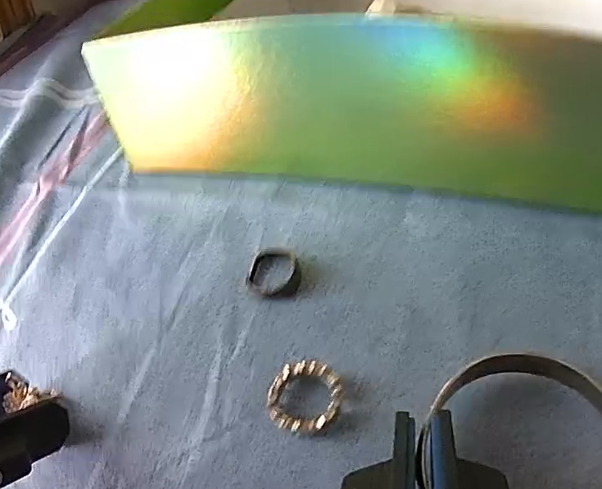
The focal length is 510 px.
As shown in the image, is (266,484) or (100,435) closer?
(266,484)

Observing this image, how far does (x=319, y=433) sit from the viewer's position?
0.444 ft

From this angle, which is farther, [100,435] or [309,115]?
[309,115]

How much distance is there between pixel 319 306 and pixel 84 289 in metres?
0.104

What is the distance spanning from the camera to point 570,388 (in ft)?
0.411

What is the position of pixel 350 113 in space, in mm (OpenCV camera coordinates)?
(16, -47, 177)

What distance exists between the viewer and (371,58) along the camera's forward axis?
157mm

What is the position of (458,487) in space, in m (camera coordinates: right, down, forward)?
(0.028, 0.045, 0.082)

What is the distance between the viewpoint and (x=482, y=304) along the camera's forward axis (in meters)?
0.153

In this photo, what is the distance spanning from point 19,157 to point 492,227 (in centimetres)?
29.9

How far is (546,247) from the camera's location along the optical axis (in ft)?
0.533

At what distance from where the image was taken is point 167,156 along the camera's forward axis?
0.758 ft

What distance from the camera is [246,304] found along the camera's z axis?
6.87 inches

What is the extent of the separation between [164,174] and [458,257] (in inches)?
5.83

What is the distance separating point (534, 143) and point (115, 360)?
16.5 centimetres

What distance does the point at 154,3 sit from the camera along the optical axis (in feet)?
0.760

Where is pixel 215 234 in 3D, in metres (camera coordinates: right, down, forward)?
(-0.035, -0.004, 0.202)

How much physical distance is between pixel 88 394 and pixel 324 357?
8.7cm

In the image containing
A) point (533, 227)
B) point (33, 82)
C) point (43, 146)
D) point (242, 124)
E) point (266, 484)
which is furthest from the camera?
point (33, 82)

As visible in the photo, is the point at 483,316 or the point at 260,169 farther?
the point at 260,169

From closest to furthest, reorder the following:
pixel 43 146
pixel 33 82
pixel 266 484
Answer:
1. pixel 266 484
2. pixel 43 146
3. pixel 33 82

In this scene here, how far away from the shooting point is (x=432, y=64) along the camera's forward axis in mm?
150

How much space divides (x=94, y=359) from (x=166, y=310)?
0.110 feet
